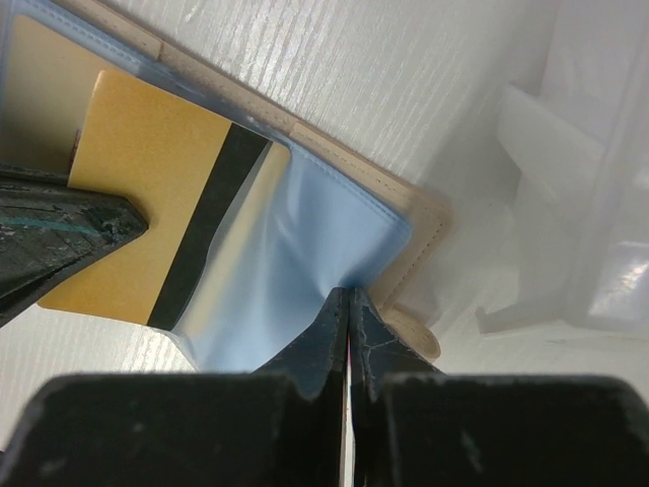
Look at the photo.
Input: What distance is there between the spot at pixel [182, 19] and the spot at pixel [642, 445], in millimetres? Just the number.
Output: 139
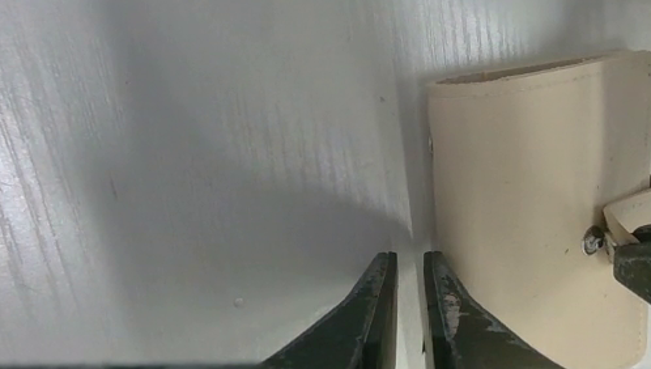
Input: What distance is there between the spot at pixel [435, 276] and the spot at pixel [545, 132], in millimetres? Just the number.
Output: 49
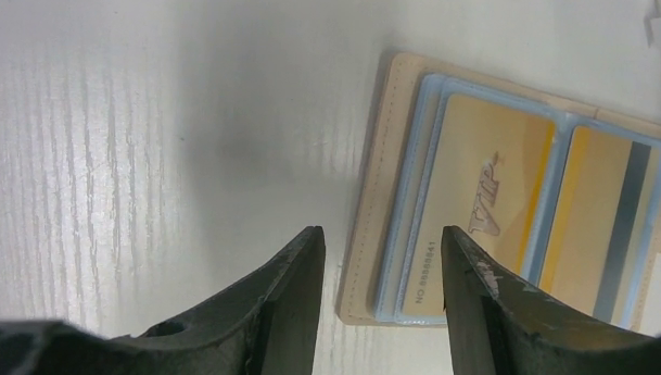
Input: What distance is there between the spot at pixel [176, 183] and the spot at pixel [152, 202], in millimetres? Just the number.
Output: 9
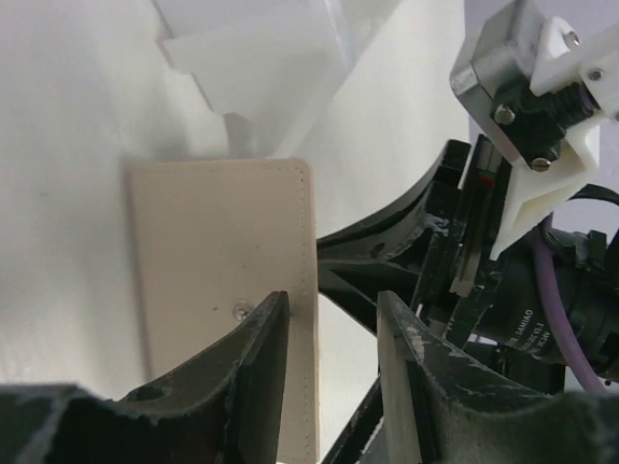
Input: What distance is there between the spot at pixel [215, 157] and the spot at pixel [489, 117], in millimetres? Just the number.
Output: 126
